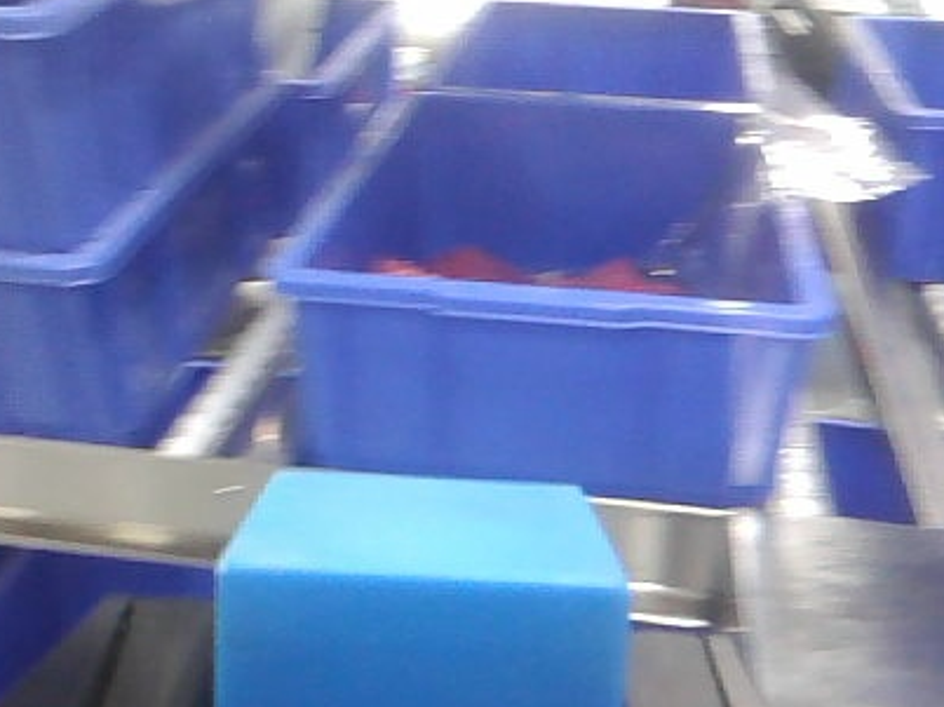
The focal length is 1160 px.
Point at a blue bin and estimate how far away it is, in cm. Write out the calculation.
Location: (602, 391)
Endpoints: (281, 266), (832, 319)
Size in pixels = √((832 - 281)² + (319 - 266)²) = 554 px
Physical size ≈ 33.6 cm
Depth = focal length × physical size / size in pixels = 1160 × 33.6 / 554 = 70.4 cm
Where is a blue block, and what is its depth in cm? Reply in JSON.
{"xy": [421, 684], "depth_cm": 9.8}
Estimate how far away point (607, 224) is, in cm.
112.8
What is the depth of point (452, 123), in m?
1.12
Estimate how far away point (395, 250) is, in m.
1.07
